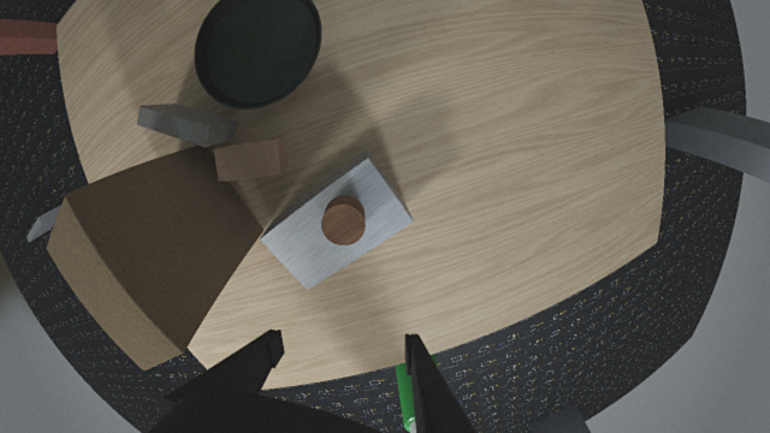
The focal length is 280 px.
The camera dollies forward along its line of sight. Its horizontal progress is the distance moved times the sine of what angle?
22°
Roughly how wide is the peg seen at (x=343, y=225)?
3 cm
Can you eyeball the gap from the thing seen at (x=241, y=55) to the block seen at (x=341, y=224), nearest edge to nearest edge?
8 cm
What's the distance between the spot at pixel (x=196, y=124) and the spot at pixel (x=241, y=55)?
8 cm
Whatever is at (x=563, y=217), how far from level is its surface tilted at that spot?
0°
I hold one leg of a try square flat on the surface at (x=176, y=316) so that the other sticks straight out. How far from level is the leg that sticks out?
0°
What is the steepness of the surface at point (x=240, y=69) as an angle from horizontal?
0°
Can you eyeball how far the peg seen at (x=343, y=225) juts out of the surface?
2 cm
